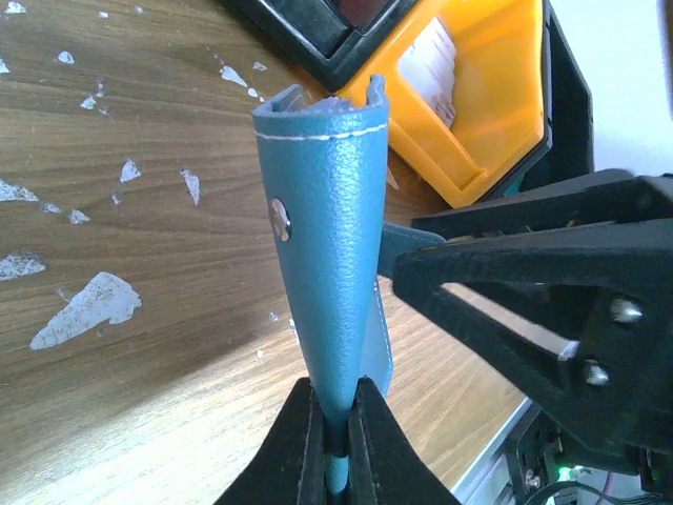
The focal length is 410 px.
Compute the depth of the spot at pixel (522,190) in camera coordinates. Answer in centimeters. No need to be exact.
Roughly 38 centimetres.

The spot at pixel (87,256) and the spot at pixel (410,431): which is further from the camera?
The spot at pixel (410,431).

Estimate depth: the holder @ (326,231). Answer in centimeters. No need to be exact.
Roughly 6 centimetres.

